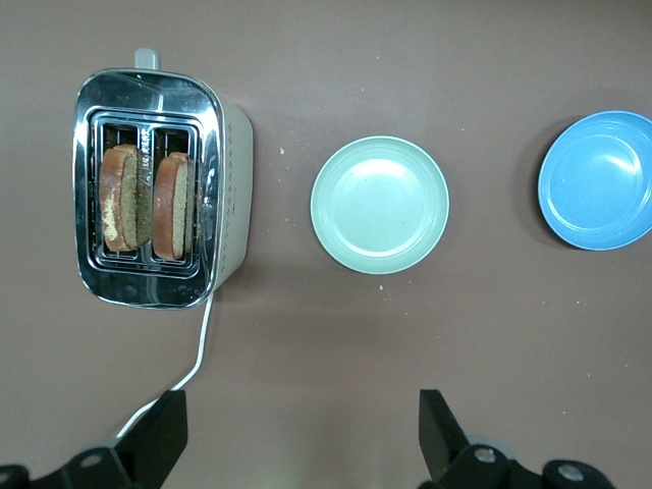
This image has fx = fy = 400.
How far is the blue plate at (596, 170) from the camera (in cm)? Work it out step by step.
Actual size ≈ 19.5 cm
Edge pixels: (594, 114), (594, 250)
Size in pixels = 250 - 114 = 136 px
Depth = focal length * actual size / size in pixels = 400 * 19.5 / 136 = 57.4 cm
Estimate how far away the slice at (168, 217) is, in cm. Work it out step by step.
Actual size ≈ 10.4 cm
Edge pixels: (167, 259), (172, 153)
Size in pixels = sqrt((172 - 167)^2 + (259 - 153)^2) = 106 px
Depth = focal length * actual size / size in pixels = 400 * 10.4 / 106 = 39.2 cm
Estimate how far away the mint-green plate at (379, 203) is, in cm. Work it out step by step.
Actual size ≈ 19.8 cm
Edge pixels: (311, 205), (448, 205)
Size in pixels = 448 - 311 = 137 px
Depth = focal length * actual size / size in pixels = 400 * 19.8 / 137 = 57.8 cm
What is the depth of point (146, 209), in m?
0.410
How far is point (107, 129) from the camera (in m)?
0.400
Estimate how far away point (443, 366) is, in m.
0.635
